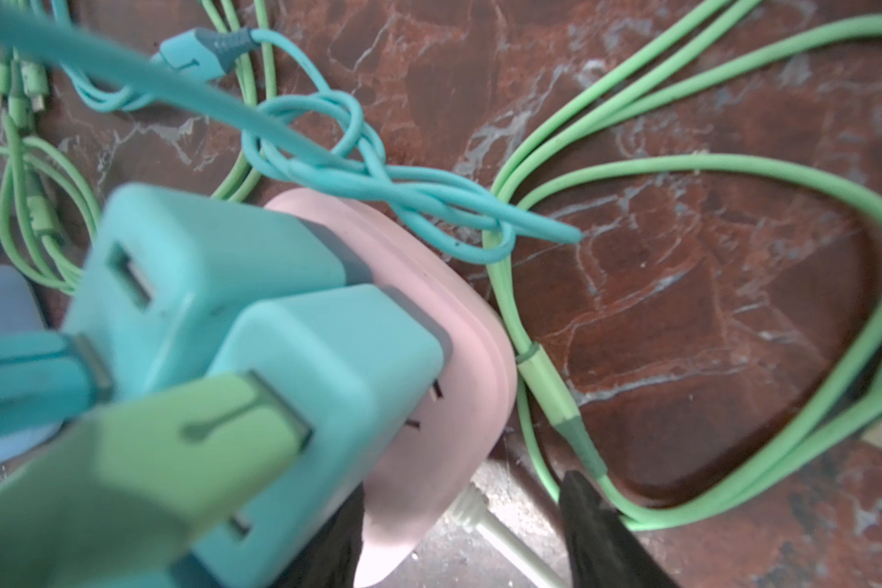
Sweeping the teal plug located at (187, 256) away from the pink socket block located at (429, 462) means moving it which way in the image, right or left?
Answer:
left
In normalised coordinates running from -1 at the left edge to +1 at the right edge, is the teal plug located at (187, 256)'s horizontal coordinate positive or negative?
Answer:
negative
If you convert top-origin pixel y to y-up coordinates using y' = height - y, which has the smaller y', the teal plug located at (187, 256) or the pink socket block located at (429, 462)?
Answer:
the pink socket block
